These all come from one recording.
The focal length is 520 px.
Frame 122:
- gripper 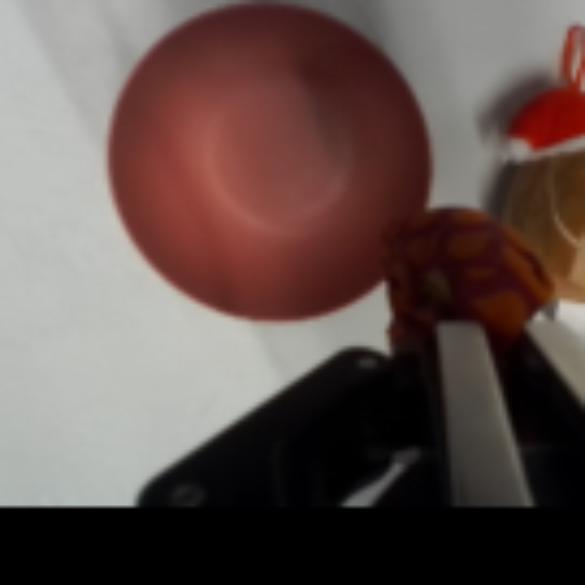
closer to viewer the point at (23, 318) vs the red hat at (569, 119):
The red hat at (569, 119).
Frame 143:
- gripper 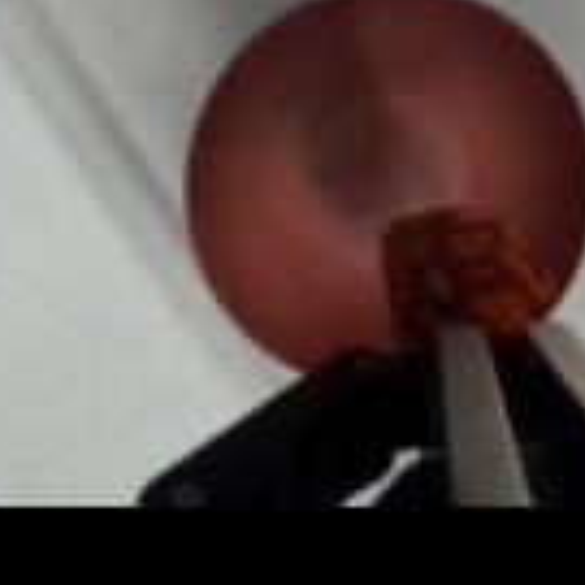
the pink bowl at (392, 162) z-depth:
26.6 cm.
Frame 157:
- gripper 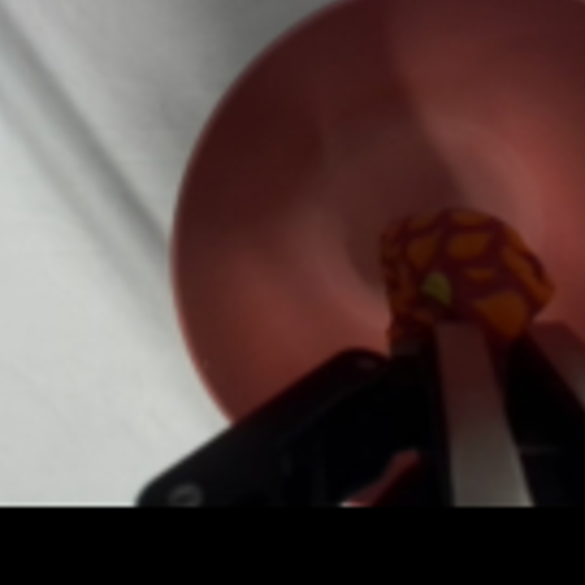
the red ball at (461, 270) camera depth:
12.8 cm.
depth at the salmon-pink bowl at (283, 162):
19.4 cm.
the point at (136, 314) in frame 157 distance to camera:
24.1 cm.
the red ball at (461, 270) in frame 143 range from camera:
12.7 cm.
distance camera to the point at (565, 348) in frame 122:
10.0 cm.
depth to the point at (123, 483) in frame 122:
45.0 cm.
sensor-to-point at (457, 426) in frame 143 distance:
8.3 cm.
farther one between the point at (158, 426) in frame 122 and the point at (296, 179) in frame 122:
The point at (158, 426) in frame 122.
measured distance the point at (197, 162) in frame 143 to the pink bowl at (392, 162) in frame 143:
10.2 cm.
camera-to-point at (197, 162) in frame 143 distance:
22.3 cm.
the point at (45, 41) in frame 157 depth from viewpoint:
20.7 cm.
